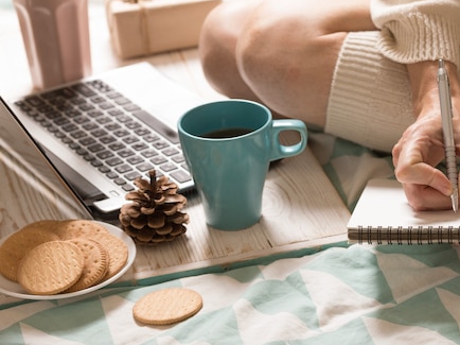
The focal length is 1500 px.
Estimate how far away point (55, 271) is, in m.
1.320
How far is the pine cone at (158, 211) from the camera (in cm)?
140.0
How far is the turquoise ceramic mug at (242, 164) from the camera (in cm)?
140.4
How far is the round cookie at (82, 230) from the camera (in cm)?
138.6
